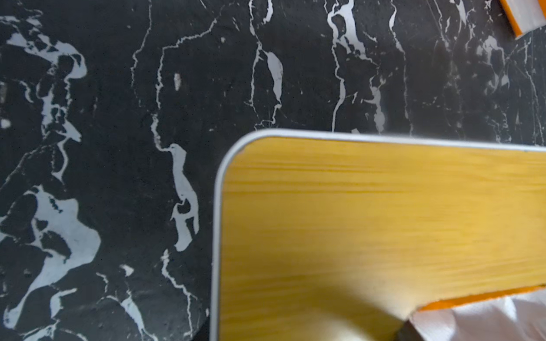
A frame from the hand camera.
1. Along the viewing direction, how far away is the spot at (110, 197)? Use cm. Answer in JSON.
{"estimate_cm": 15.3}
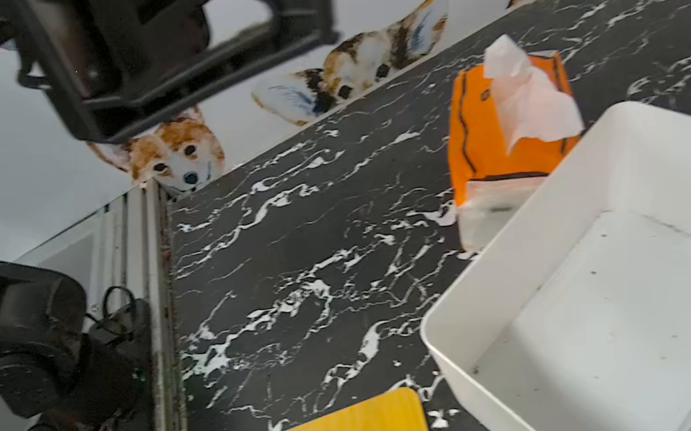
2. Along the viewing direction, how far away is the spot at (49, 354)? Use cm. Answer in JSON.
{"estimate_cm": 33.3}
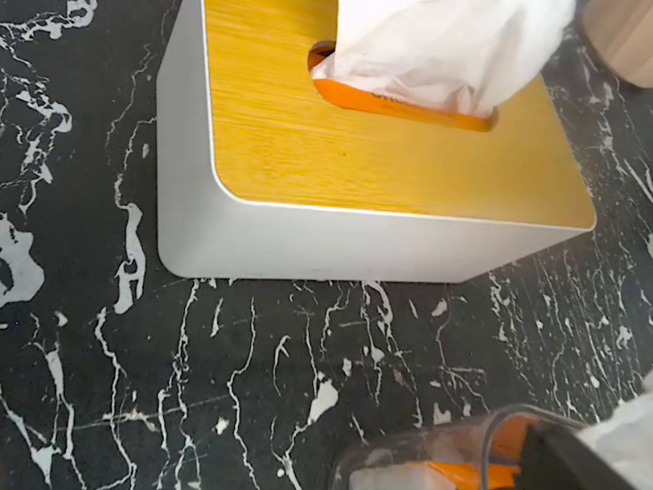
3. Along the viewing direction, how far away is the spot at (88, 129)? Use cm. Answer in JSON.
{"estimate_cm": 26.8}
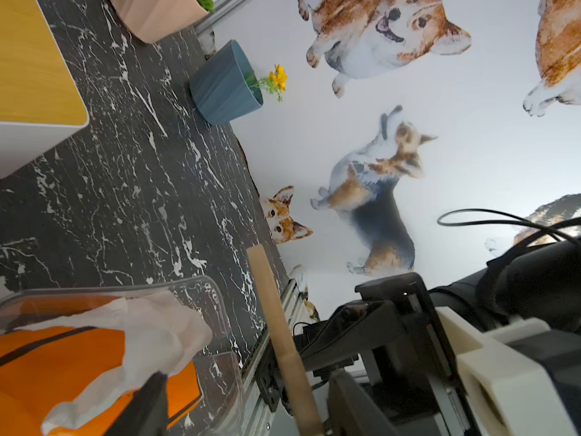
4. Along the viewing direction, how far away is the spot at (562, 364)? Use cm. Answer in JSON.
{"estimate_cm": 12.5}
